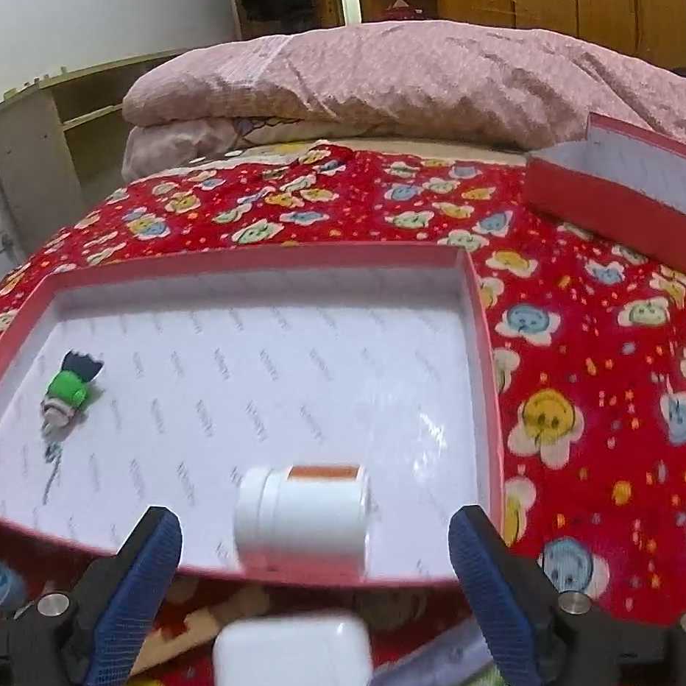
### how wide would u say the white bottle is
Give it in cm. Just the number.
4.4

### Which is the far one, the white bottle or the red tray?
red tray

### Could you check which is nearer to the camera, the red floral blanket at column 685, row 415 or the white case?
white case

